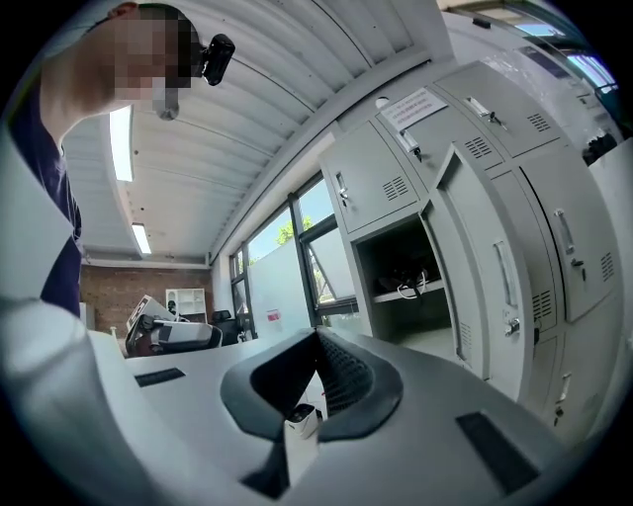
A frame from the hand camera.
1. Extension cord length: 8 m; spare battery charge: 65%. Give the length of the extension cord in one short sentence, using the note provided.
The extension cord is 8 m long.
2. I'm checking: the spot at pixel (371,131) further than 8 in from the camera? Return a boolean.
True
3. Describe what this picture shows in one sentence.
A fisheye view shows a gripper in front of grey metal lockers with one door open, while a person with a blurred face stands at the left in a room with a ribbed white ceiling.
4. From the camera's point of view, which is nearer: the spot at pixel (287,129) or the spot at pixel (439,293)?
spot at pixel (439,293)
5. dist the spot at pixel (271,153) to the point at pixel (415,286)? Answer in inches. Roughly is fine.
76
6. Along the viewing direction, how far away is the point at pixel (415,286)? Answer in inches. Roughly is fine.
16
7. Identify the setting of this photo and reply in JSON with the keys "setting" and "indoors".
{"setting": "a room with storage lockers and windows", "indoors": true}
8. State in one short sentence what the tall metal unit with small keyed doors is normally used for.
It is normally used for locking away belongings or equipment.
